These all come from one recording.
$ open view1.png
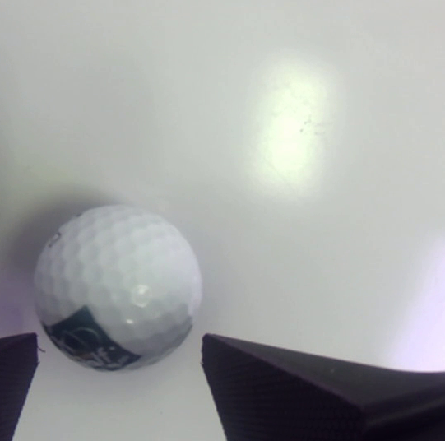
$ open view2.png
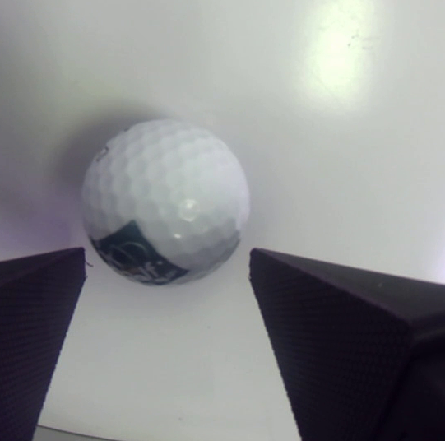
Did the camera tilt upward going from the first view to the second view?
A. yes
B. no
B
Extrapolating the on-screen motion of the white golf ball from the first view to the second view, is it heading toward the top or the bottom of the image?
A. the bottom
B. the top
B
